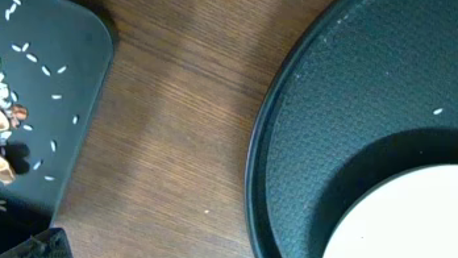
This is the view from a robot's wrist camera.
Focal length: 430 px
Question: Does reaching the black tray near x=444, y=34 mean moving the hand left or right?
[1] right
[2] left
Answer: [1] right

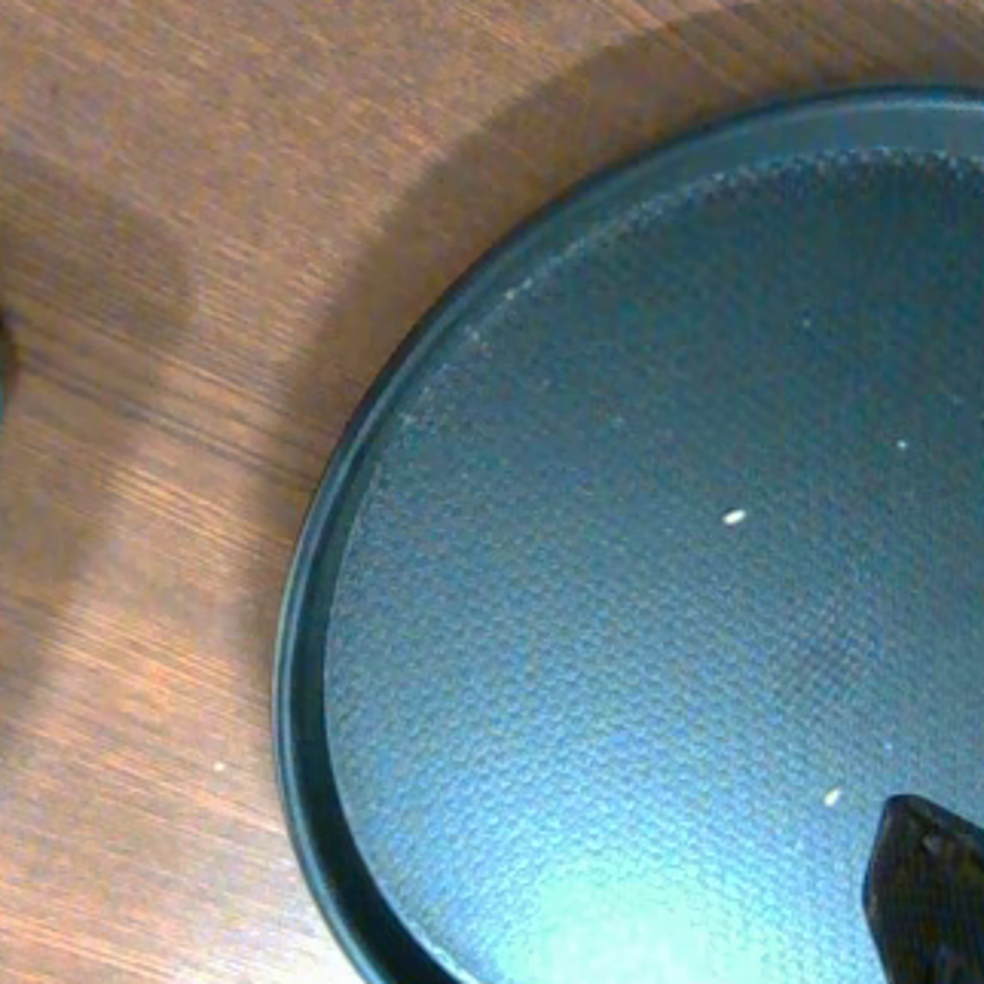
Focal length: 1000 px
Question: Does reaching the black tray near x=838, y=505 mean moving the hand left or right?
[1] left
[2] right
Answer: [2] right

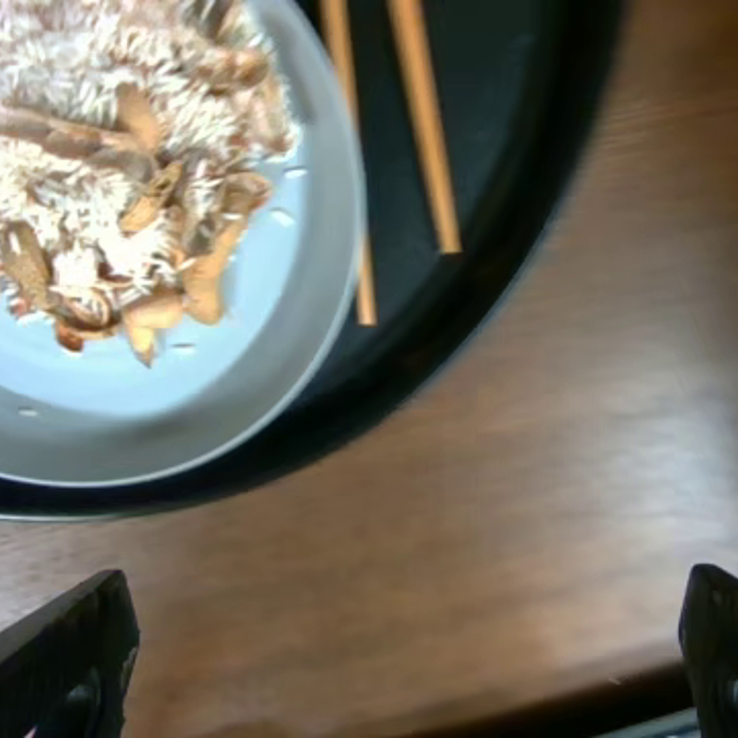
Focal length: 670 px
Question: Does reaching the white plate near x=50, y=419 mean moving the hand left or right?
[1] right
[2] left
Answer: [2] left

